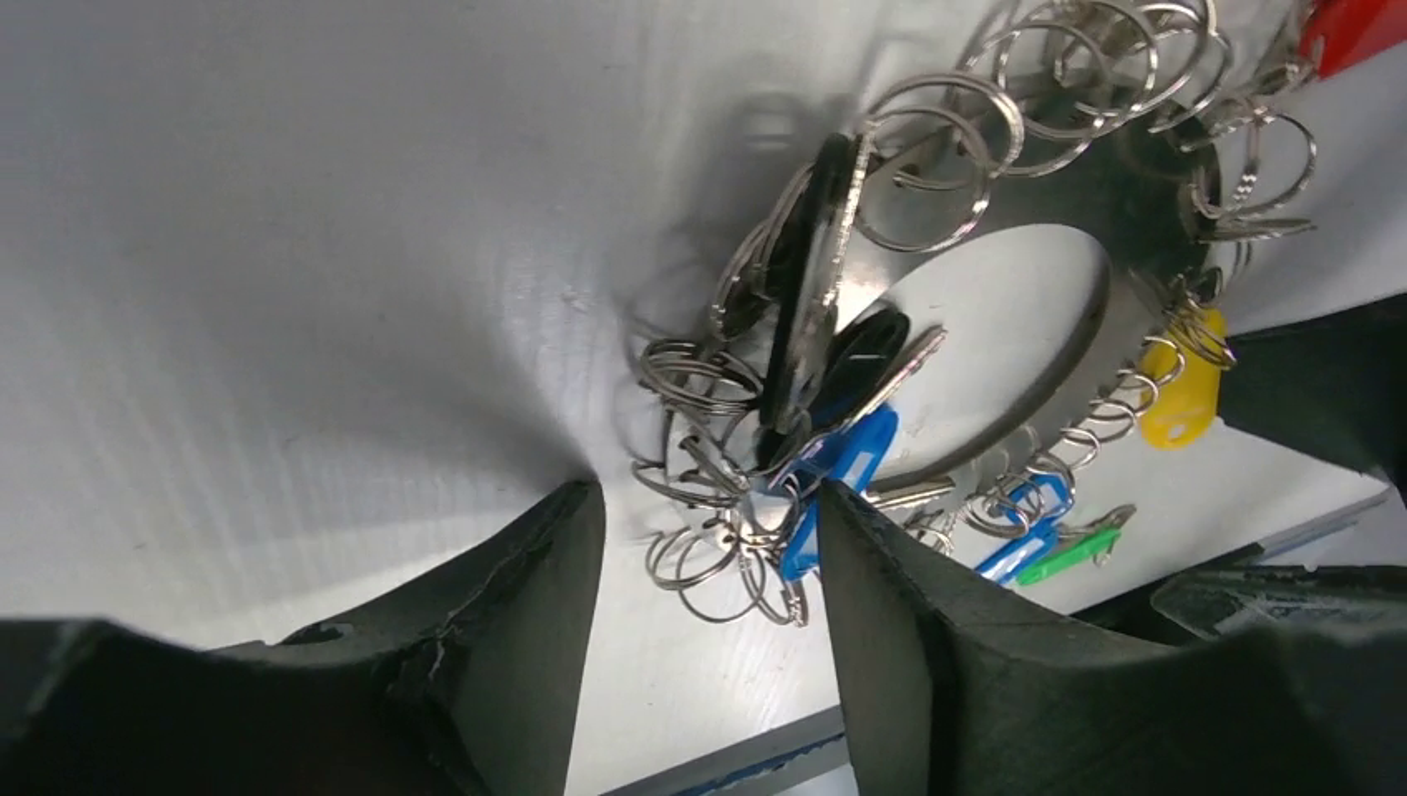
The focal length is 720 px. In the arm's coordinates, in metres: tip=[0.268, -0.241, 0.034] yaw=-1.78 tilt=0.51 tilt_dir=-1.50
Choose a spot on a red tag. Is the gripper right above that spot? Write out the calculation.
Red tag: at (1364, 37)
Spot straight below the gripper: (685, 460)
Error right in the image ≈ 0.152 m
Error up in the image ≈ 0.070 m
Image right, in the arm's axes = (cos(yaw), sin(yaw)) = (cos(-1.78), sin(-1.78)) = (-0.208, -0.978)
Image up, in the arm's axes = (-sin(yaw), cos(yaw)) = (0.978, -0.208)
Move = error right × image right + error up × image up = 0.152 × (-0.208, -0.978) + 0.070 × (0.978, -0.208) = (0.037, -0.163) m
New position = tip + move = (0.268, -0.241) + (0.037, -0.163) = (0.305, -0.404) m
Distance to move = √(0.037² + (-0.163)²) = 0.167 m
Lined up (within 0.02 m)? 0.167 ≥ 0.02, so no
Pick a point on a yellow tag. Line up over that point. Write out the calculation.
Yellow tag: at (1180, 418)
Spot straight below the gripper: (685, 460)
Error right in the image ≈ 0.164 m
Error up in the image ≈ -0.044 m (measured parallel to the ground, though from here the point appears above the landing spot)
Image right, in the arm's axes = (cos(yaw), sin(yaw)) = (cos(-1.78), sin(-1.78)) = (-0.208, -0.978)
Image up, in the arm's axes = (-sin(yaw), cos(yaw)) = (0.978, -0.208)
Move = error right × image right + error up × image up = 0.164 × (-0.208, -0.978) + (-0.044) × (0.978, -0.208) = (-0.077, -0.151) m
New position = tip + move = (0.268, -0.241) + (-0.077, -0.151) = (0.191, -0.392) m
Distance to move = √((-0.077)² + (-0.151)²) = 0.169 m
Lined up before the move (within 0.02 m)? 0.169 ≥ 0.02, so no
